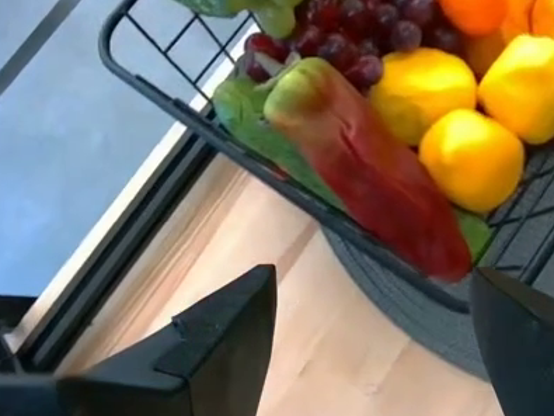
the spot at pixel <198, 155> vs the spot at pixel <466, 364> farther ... spot at pixel <198, 155>
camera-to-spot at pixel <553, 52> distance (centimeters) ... 20.0
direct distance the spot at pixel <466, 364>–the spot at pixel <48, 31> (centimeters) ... 176.2
